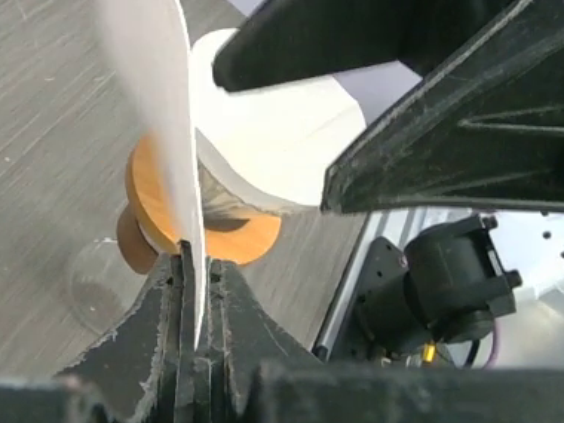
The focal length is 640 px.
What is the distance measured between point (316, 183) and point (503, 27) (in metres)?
0.167

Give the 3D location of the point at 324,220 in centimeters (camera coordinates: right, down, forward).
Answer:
(4.0, 0.9, 65.4)

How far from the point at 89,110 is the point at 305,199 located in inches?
12.02

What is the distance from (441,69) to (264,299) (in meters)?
0.411

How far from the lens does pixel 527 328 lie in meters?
0.756

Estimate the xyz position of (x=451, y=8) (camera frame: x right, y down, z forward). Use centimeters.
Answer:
(5.7, -6.9, 22.1)

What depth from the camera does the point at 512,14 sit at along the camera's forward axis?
0.522 feet

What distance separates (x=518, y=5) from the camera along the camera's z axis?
160 mm

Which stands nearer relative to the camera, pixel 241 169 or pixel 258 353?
pixel 258 353

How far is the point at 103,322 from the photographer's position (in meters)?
0.452

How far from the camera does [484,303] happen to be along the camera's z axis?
0.499m

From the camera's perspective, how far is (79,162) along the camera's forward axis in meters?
0.508

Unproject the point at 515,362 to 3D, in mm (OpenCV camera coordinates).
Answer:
(243, 159, 711)

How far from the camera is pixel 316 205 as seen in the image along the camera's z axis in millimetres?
308

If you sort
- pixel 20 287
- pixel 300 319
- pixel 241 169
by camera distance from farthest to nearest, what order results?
pixel 300 319 → pixel 20 287 → pixel 241 169

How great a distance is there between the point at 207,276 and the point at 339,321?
47.4 cm

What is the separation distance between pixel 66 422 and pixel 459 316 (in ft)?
1.658

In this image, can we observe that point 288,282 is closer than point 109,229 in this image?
No

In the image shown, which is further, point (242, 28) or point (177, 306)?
point (242, 28)

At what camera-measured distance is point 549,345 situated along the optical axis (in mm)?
767

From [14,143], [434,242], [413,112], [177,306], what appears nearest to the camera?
[177,306]

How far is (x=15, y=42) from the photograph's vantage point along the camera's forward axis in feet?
1.730
